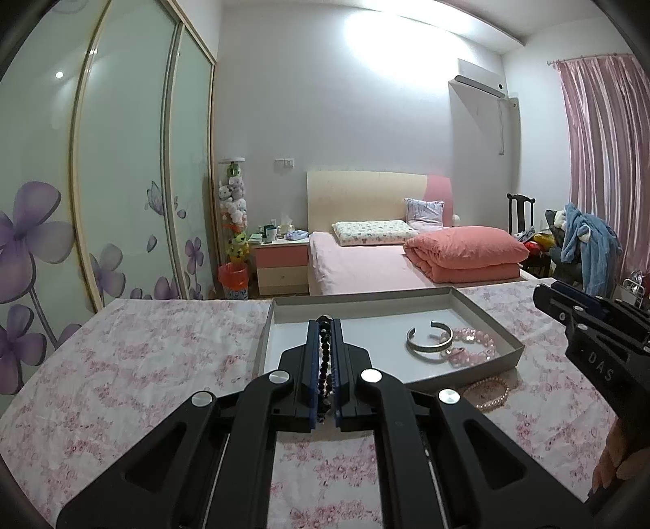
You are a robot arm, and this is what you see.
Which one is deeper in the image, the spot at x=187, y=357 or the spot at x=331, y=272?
the spot at x=331, y=272
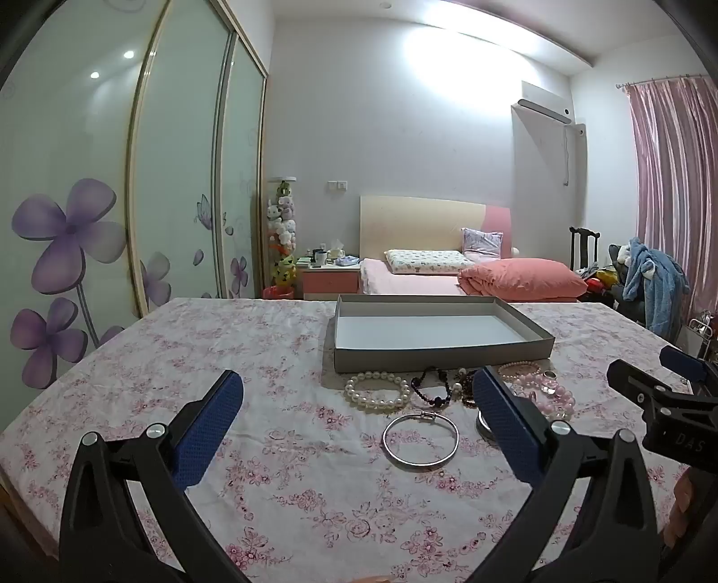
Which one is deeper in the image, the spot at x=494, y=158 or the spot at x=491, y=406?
the spot at x=494, y=158
